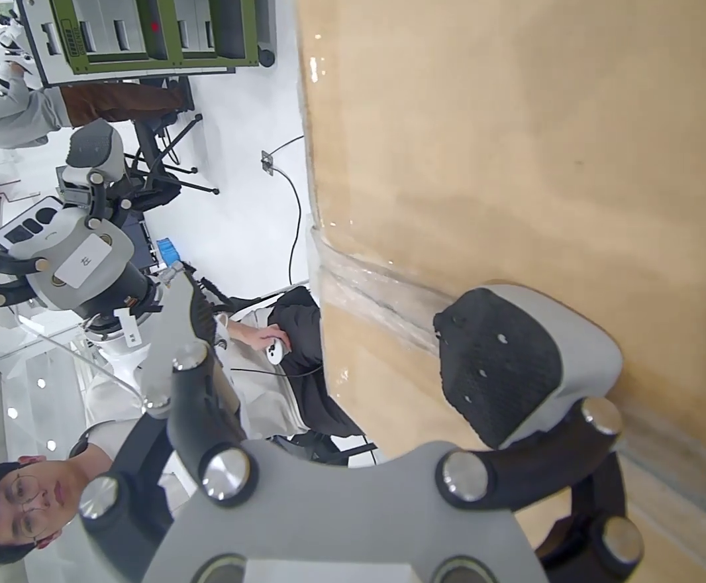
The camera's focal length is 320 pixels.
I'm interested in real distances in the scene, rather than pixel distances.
The distance of the spot at x=279, y=226 from the spot at x=300, y=419 is about 1.27 m.
The distance between the camera and the spot at x=248, y=209 comes out to 2.18 m.
Taking depth into account, the spot at x=263, y=207 and the spot at x=248, y=209 are 0.23 m apart.
The distance from the camera to the spot at x=230, y=173 is 2.21 m.
Out of the spot at x=300, y=419 and the spot at x=279, y=226, the one further from the camera is the spot at x=279, y=226.
